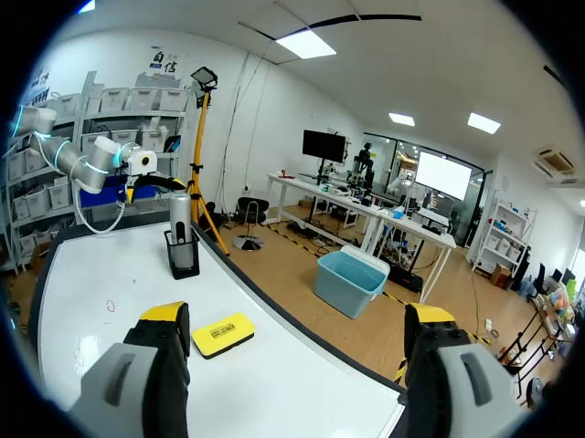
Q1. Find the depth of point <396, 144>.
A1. Approximately 192 in.

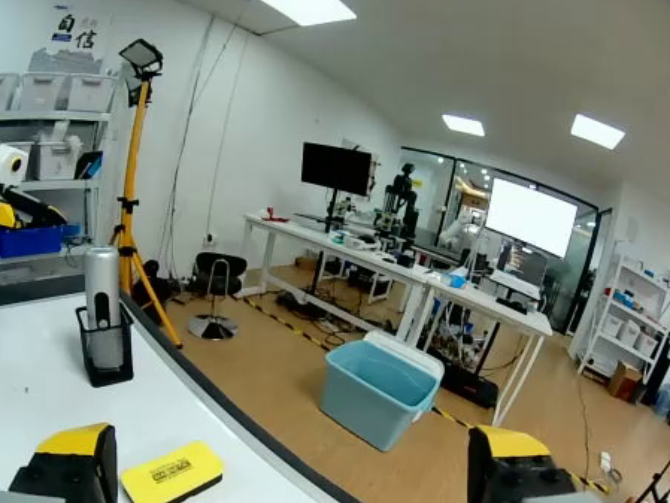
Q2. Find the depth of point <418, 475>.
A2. Approximately 46 in.

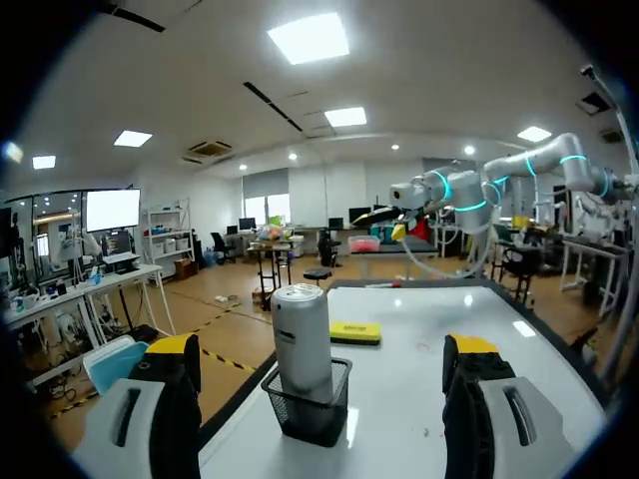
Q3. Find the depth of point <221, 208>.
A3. Approximately 210 in.

